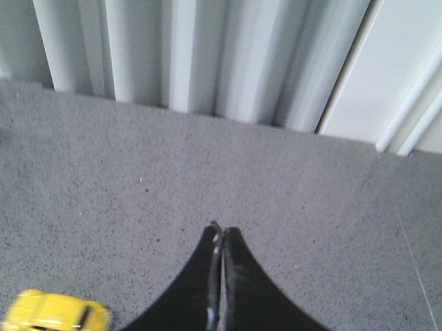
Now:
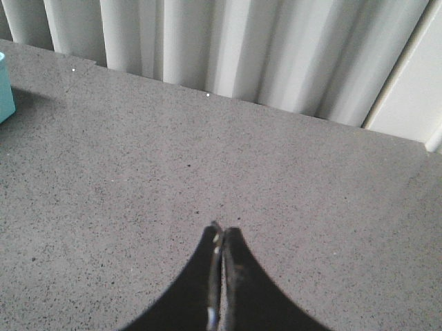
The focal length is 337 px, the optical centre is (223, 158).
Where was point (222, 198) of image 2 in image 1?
[182, 222]
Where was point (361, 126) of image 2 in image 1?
[315, 132]
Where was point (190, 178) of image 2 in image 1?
[148, 204]
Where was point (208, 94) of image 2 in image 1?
[163, 111]
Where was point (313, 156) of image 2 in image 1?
[271, 168]
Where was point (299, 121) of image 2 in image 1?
[255, 132]
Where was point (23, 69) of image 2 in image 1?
out of view
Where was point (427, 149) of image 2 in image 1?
[378, 150]
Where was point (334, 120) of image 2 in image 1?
[289, 127]
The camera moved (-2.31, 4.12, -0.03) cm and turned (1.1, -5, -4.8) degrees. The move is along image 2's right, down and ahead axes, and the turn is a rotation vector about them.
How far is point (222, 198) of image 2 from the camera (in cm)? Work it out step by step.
In image 1: (182, 222)
Lens distortion: small
Without the rotation = (182, 222) rotated by (-1.1, 5, 4.8) degrees = (206, 226)
Parallax in y = 226 − 198 = 28 px
Pixels from centre = 226 − 158 = 68 px
Depth = (focal length × move down − pixels from centre × move ahead) ÷ parallax = (337 × 4.12 − 68 × (-0.03)) ÷ 28 = (1388.44 − (-2.04)) ÷ 28 = 1390.48 ÷ 28 = 49.7 cm
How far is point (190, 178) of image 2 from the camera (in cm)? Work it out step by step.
In image 1: (148, 204)
Lens distortion: small
Without the rotation = (148, 204) rotated by (-1.1, 5, 4.8) degrees = (174, 205)
Parallax in y = 205 − 178 = 27 px
Pixels from centre = 205 − 158 = 47 px
Depth = (focal length × move down − pixels from centre × move ahead) ÷ parallax = (337 × 4.12 − 47 × (-0.03)) ÷ 27 = (1388.44 − (-1.41)) ÷ 27 = 1389.85 ÷ 27 = 51.5 cm
